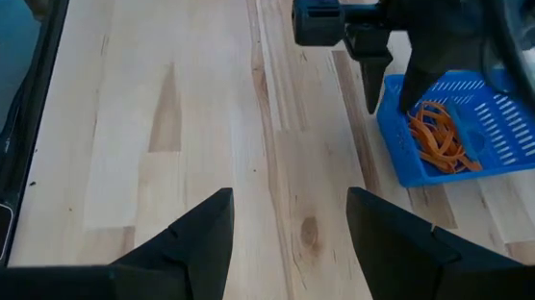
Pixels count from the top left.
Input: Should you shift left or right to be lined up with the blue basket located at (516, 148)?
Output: right
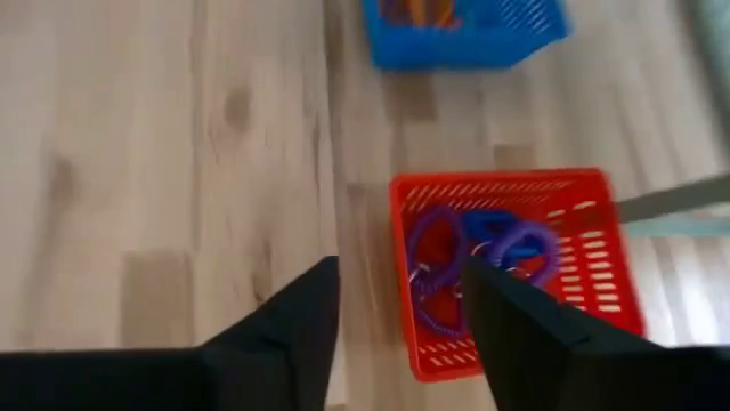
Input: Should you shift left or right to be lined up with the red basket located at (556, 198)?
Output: right
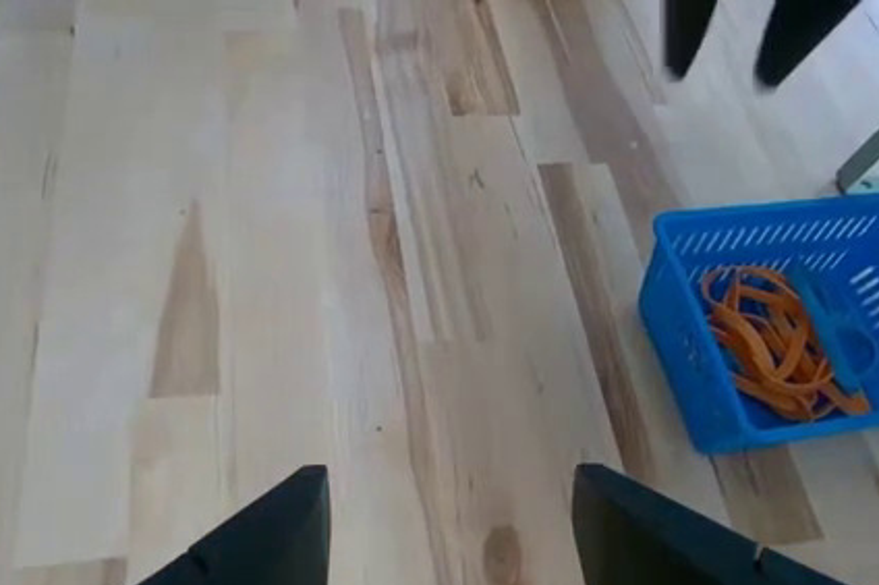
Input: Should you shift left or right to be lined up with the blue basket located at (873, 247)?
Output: right
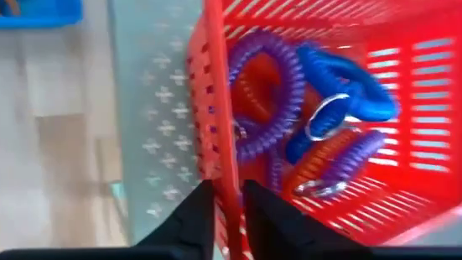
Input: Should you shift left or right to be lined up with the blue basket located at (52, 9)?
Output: left
